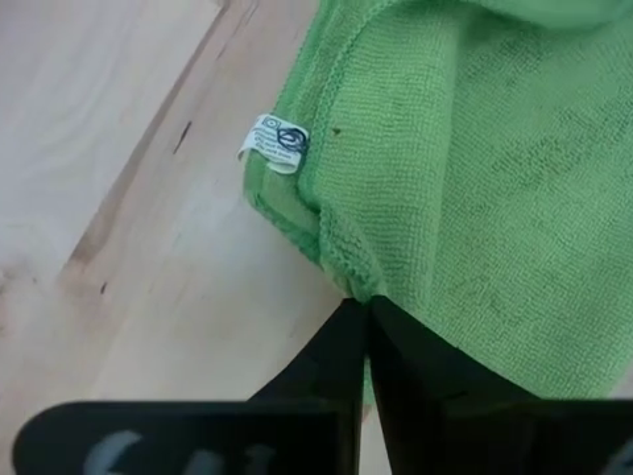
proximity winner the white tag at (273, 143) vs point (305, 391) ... Point (305, 391).
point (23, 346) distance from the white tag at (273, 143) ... 12.4 centimeters.
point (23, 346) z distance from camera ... 16.1 centimeters.
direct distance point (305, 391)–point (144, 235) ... 12.4 centimeters.
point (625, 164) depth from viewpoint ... 16.9 centimeters.
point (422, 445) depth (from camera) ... 6.4 centimeters.
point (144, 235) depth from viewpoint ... 16.4 centimeters.
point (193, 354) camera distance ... 16.5 centimeters.
